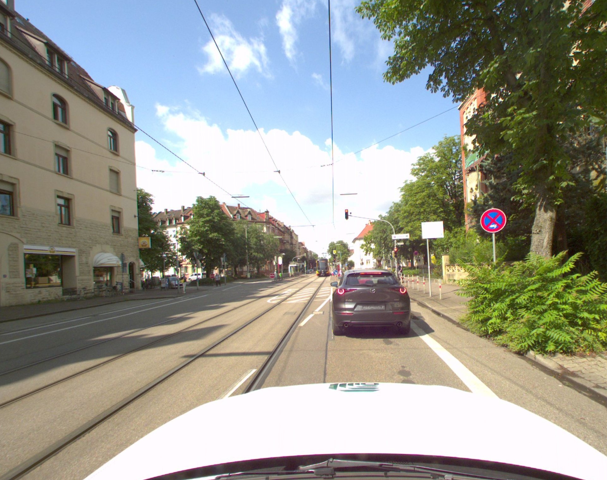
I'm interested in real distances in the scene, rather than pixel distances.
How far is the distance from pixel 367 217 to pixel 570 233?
50.5 ft

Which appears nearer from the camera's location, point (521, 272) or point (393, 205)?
point (521, 272)

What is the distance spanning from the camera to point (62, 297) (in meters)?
23.1

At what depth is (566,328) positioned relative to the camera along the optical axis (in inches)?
182

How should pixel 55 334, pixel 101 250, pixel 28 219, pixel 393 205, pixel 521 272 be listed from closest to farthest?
1. pixel 521 272
2. pixel 55 334
3. pixel 28 219
4. pixel 101 250
5. pixel 393 205

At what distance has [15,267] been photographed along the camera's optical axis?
20408mm

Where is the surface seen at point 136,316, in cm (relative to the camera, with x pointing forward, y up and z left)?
(1357, -317, 666)

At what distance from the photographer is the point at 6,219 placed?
2031 centimetres

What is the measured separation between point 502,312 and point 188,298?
22.3 meters

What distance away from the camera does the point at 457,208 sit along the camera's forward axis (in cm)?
3525

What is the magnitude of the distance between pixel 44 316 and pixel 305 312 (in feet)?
44.3

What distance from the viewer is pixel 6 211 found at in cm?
2292

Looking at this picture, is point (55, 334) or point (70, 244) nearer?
point (55, 334)

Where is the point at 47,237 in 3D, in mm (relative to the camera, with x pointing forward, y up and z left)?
(22732, -18, 16097)

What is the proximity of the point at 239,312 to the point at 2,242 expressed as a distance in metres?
16.3

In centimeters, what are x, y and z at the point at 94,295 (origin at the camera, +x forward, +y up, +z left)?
(2587, -430, 1549)

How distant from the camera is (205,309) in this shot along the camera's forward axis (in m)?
14.3

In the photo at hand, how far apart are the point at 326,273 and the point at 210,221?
2181 centimetres

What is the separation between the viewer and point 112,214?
1148 inches

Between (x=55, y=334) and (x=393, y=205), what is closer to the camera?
(x=55, y=334)

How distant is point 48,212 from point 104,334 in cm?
1789

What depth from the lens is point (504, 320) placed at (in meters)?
5.62

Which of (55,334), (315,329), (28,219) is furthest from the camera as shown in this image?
(28,219)
